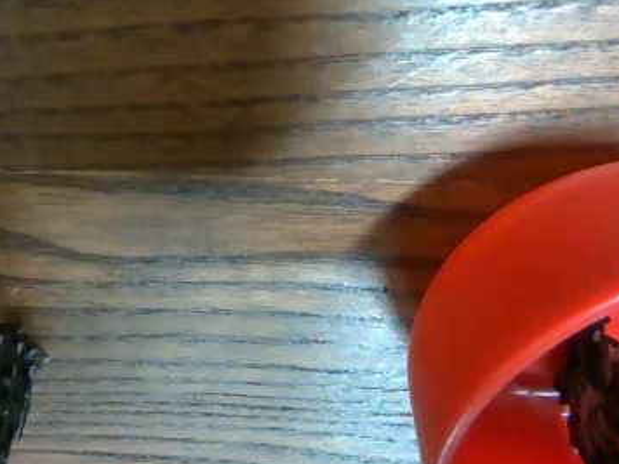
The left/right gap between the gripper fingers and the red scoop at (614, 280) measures 3.7 cm to the right.
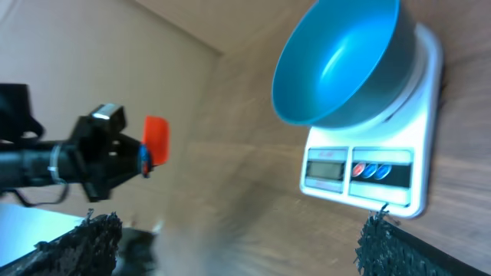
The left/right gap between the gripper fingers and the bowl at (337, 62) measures 12.3 cm to the right.
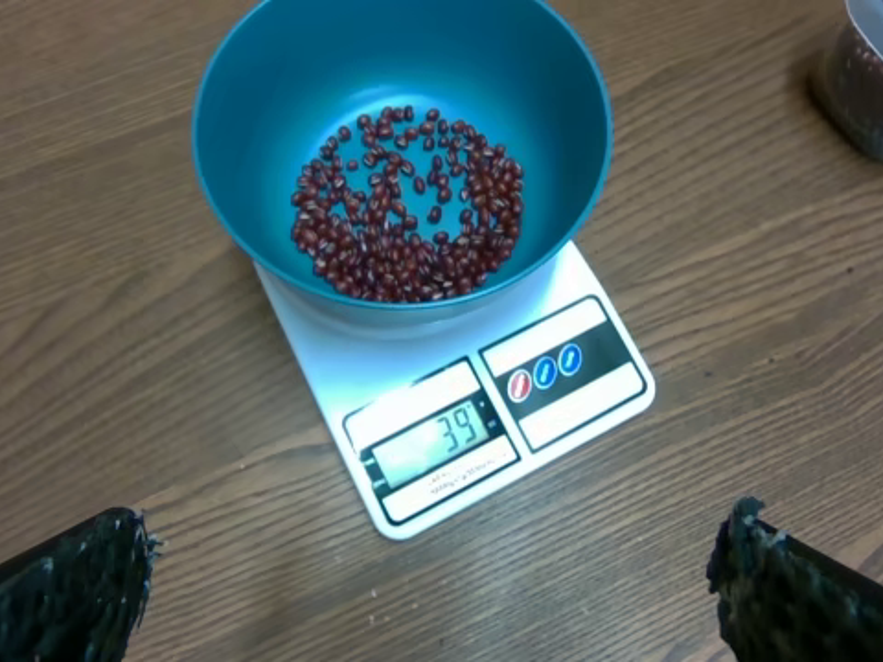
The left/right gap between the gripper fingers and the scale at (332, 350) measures 5.2 cm to the left.
